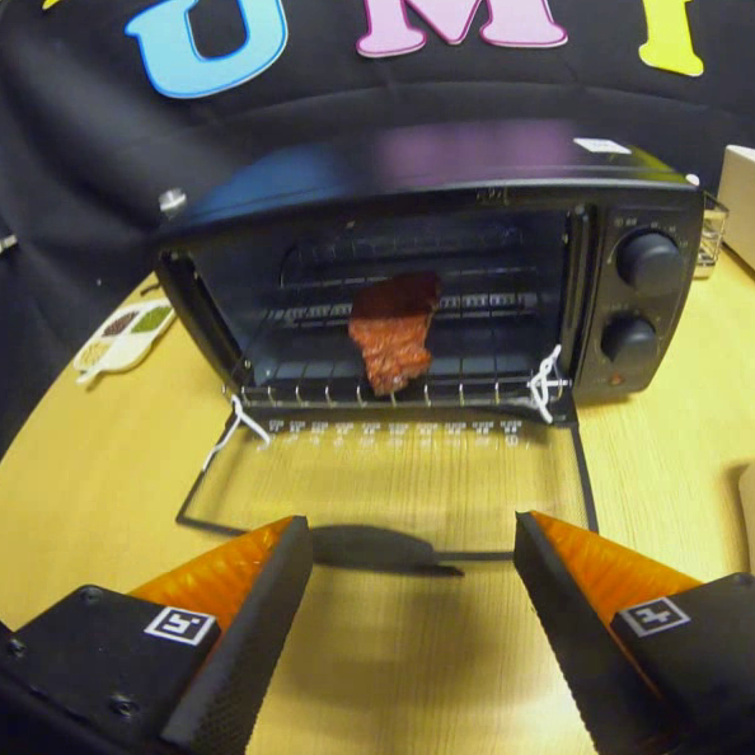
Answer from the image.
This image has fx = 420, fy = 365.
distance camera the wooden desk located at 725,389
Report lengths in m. 0.276 metres.
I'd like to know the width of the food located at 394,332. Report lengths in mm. 53 millimetres.
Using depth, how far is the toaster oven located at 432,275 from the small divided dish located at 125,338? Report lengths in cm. 42.8 centimetres.
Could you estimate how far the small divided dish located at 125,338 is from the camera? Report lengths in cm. 47.2 centimetres.
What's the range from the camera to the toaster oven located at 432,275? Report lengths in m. 0.329 metres.
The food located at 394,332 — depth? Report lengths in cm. 27.0 centimetres.
